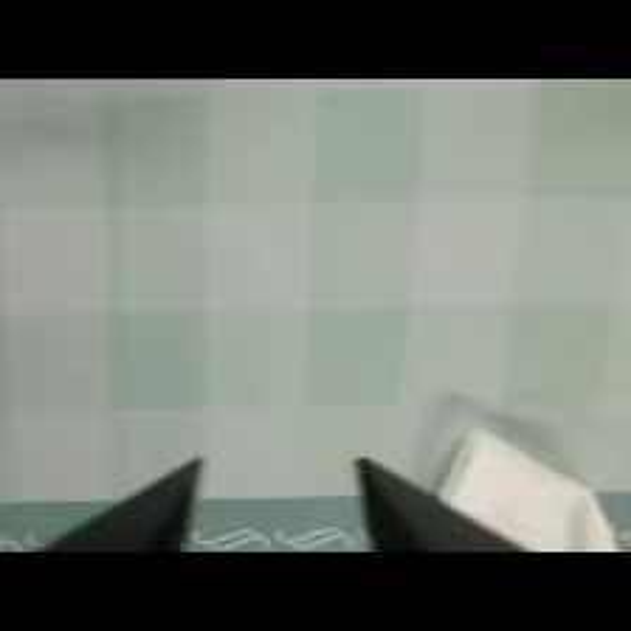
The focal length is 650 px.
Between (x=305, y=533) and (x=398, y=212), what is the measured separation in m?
0.146

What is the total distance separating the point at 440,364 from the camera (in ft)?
0.904

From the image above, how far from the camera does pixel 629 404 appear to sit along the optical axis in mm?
280

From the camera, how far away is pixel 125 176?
10.10 inches

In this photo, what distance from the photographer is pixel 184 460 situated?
0.929ft

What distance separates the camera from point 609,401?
0.918 ft

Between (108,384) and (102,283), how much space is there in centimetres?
4.3

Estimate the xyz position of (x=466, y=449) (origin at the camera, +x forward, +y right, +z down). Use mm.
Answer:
(284, 84, 43)

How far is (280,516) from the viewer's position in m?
0.289

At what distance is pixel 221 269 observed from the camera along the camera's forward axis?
0.266 metres

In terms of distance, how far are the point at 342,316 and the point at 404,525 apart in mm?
129

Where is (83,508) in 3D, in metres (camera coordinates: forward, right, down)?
(0.286, -0.085, 0.070)

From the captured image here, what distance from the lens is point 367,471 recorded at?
0.610 ft

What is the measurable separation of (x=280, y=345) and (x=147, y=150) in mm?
95

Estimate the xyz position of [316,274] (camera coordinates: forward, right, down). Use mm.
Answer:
(267, 18, -31)

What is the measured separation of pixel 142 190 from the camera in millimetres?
258

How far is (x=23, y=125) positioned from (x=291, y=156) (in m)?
0.105

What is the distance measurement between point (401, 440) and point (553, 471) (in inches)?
2.73
